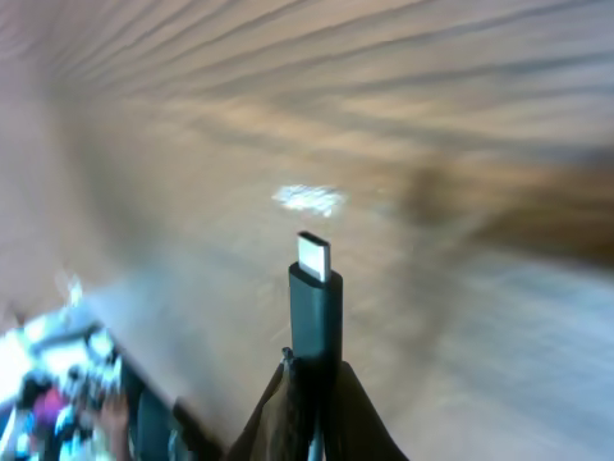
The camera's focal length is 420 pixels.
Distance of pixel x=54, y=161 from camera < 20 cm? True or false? False.
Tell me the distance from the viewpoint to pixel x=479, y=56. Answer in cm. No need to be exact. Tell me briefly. Along the camera's viewing axis, pixel x=479, y=56 is 8 cm out.
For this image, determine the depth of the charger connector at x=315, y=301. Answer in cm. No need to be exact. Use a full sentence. In this image, the depth of the charger connector at x=315, y=301 is roughly 8 cm.
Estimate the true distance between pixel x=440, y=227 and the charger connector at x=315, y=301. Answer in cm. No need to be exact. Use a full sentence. A string stretched from pixel x=440, y=227 to the charger connector at x=315, y=301 would measure 4 cm.
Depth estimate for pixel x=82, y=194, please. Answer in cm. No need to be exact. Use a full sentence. From the viewpoint of this photo, pixel x=82, y=194 is 38 cm away.
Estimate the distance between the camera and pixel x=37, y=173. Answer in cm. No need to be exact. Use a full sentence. The distance between the camera and pixel x=37, y=173 comes out to 51 cm.
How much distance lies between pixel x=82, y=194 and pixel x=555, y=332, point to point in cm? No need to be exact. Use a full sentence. A string stretched from pixel x=82, y=194 to pixel x=555, y=332 would measure 40 cm.
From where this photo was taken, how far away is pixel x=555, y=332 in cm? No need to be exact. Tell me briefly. Pixel x=555, y=332 has a depth from the camera of 9 cm.
